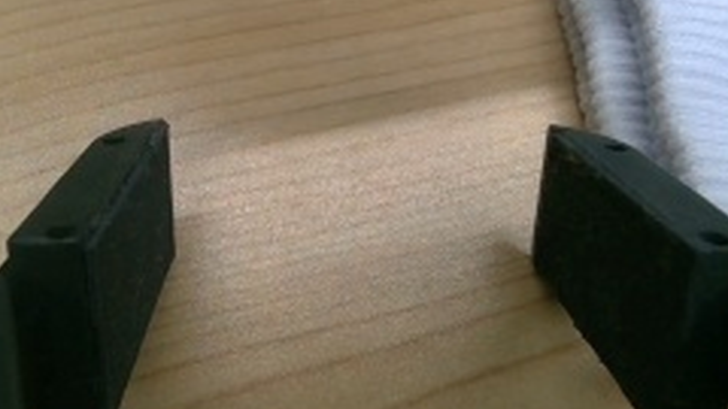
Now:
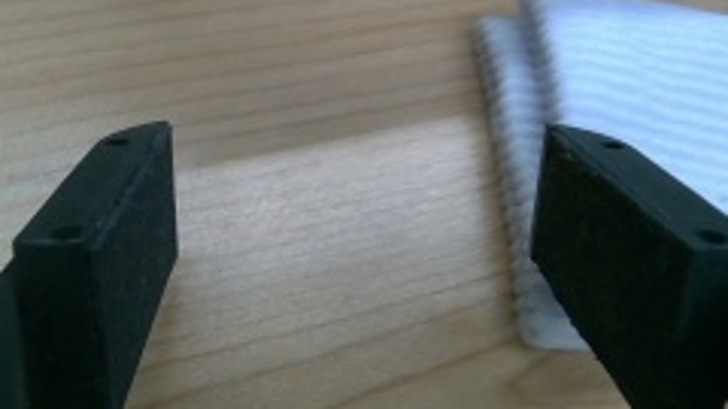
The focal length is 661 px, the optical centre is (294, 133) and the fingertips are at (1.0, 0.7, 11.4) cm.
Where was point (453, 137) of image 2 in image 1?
[539, 108]
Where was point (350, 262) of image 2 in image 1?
[430, 243]
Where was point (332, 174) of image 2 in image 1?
[407, 149]
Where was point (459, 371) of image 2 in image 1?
[552, 364]
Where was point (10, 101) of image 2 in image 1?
[71, 79]
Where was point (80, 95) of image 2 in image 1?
[141, 71]
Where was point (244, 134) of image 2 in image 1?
[312, 108]
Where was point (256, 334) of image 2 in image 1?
[333, 320]
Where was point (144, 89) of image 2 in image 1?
[206, 63]
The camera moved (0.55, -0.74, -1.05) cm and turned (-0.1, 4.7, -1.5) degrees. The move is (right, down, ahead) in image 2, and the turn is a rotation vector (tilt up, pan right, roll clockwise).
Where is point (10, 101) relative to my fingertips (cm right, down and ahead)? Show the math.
Match in image 1: (71, 79)
Lens distortion: small
With the camera's turn undone = (71, 79) rotated by (0.1, -4.7, 1.5) degrees = (10, 69)
Shift in y = 69 − 101 = -32 px
Pixels from centre = 69 − 133 = -64 px
Depth = (focal length × move down − pixels from centre × move ahead) / shift = (661 × (-0.74) − (-64) × (-1.05)) / (-32) = (-489.14 − 67.2) / (-32) = -556.34 / (-32) = 17.4 cm
Right of the camera = (x − centre x) × depth / focal length = (10 − 294) × 17.4 / 661 = -7.5 cm
Down from the camera = (y − centre y) × depth / focal length = (101 − 133) × 17.4 / 661 = -0.8 cm
From the fingertips = (right, down, depth) − fingertips = (-7.5, -0.8, 17.4) − (1.0, 0.7, 11.4) = (-8.5, -1.5, 6.0) cm
Would closing now pinch that exact spot? no
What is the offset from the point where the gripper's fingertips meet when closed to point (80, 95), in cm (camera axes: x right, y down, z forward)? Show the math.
Match in image 1: (141, 71)
Lens distortion: small
With the camera's turn undone = (141, 71) rotated by (0.1, -4.7, 1.5) degrees = (84, 64)
Shift in y = 64 − 95 = -31 px
Pixels from centre = 64 − 133 = -69 px
Depth = (focal length × move down − pixels from centre × move ahead) / shift = (661 × (-0.74) − (-69) × (-1.05)) / (-31) = (-489.14 − 72.45) / (-31) = -561.59 / (-31) = 18.1 cm
Right of the camera = (x − centre x) × depth / focal length = (80 − 294) × 18.1 / 661 = -5.9 cm
Down from the camera = (y − centre y) × depth / focal length = (95 − 133) × 18.1 / 661 = -1.0 cm
From the fingertips = (right, down, depth) − fingertips = (-5.9, -1.0, 18.1) − (1.0, 0.7, 11.4) = (-6.9, -1.7, 6.7) cm
Would closing now pinch that exact spot? no
